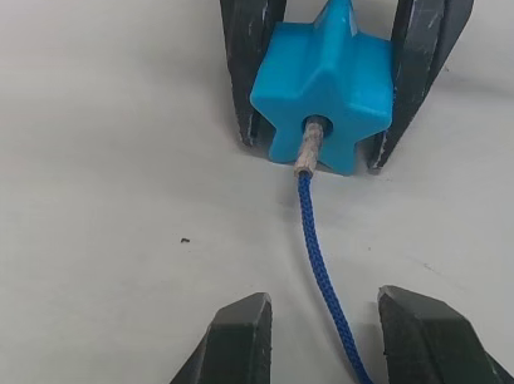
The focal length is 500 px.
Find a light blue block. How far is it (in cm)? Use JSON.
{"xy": [323, 68], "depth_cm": 10.3}
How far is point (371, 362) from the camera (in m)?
0.099
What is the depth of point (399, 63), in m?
0.112
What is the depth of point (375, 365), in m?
0.099
